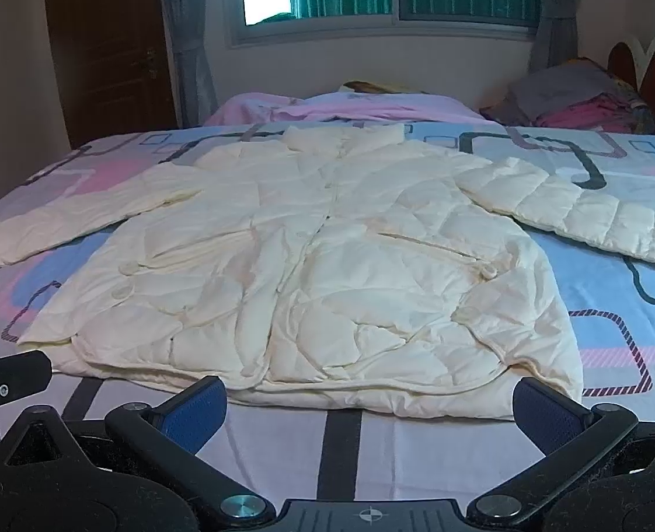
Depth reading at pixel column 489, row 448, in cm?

26

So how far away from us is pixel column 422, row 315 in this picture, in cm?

34

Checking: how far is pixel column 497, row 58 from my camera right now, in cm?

196

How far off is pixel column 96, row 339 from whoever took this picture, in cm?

37

